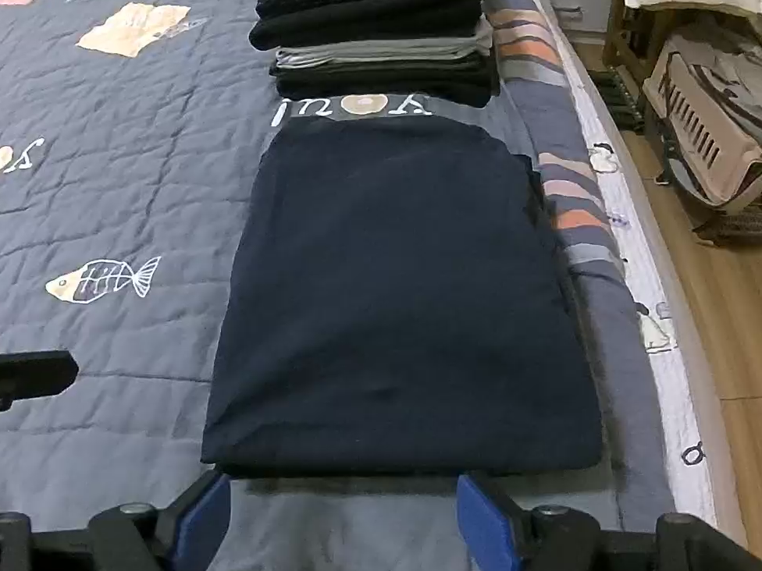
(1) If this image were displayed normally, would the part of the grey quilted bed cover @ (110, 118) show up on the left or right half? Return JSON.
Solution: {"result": "left"}
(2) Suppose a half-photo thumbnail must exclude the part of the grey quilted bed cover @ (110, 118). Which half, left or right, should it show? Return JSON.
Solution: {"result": "right"}
